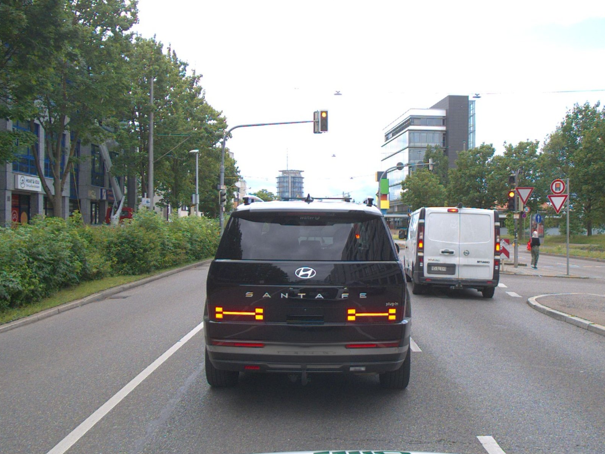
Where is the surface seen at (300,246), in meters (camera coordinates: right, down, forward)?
(-0.02, 0.21, 6.96)

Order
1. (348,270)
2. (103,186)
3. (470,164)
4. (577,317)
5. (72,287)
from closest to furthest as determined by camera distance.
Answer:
(348,270)
(577,317)
(72,287)
(103,186)
(470,164)

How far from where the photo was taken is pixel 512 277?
2084 centimetres

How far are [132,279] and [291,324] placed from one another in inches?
503

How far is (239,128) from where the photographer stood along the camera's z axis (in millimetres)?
29024

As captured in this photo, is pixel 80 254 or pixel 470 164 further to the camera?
pixel 470 164

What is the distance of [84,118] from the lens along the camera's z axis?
27.8 metres

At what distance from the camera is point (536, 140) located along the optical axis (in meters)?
58.6

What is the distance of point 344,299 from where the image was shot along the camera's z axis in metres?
4.82

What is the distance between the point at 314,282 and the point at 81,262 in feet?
37.1

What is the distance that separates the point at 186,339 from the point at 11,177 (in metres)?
27.3

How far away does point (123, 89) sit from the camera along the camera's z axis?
29184 mm

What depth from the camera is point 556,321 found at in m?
10.1

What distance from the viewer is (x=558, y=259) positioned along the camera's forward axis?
32337 millimetres

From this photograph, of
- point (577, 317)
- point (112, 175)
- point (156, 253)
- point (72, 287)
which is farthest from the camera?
point (112, 175)

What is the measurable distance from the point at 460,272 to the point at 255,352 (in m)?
9.16

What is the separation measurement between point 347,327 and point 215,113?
178ft

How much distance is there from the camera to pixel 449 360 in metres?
7.13

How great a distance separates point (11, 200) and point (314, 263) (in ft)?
102

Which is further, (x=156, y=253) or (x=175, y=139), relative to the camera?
(x=175, y=139)

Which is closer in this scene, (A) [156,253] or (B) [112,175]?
(A) [156,253]

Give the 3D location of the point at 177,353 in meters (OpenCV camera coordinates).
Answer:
(-1.49, 1.44, 7.42)

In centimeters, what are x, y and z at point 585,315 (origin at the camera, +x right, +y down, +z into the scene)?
(469, 140, 999)
